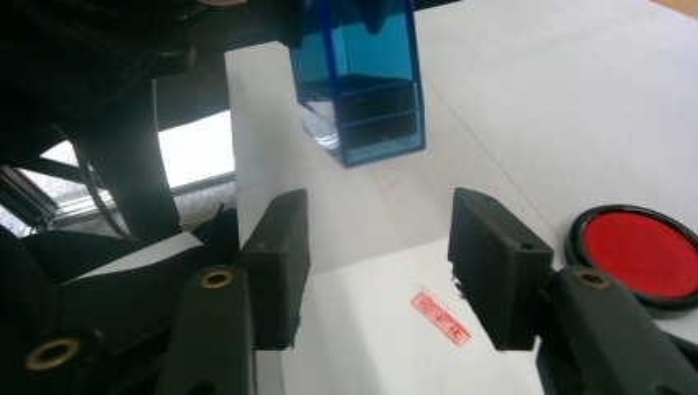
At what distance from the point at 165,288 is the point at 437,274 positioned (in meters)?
0.179

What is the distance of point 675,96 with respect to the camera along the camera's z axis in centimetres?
29.9

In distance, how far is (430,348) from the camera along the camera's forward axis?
18.8 cm

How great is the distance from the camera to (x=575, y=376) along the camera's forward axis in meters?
0.060

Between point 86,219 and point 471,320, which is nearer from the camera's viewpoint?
point 471,320

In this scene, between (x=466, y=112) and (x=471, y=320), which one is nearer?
(x=471, y=320)

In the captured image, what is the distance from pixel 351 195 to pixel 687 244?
0.657 feet

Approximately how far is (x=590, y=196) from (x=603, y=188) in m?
0.013

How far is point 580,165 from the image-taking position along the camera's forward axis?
26.1 cm

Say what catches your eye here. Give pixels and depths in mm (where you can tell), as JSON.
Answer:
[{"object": "small red rectangular imprint", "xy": [440, 321], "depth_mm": 197}, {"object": "stamp", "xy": [358, 74]}]

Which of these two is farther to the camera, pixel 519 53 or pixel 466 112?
pixel 519 53

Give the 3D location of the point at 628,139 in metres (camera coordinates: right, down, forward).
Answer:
(0.215, -0.044, 0.273)

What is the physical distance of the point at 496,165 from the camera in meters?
0.270

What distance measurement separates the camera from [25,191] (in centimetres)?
114.0

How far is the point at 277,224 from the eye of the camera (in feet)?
0.279

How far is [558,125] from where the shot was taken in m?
0.292

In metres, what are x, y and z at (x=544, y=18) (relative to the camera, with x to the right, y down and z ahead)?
(0.228, -0.207, 0.413)

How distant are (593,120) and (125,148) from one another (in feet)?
1.419
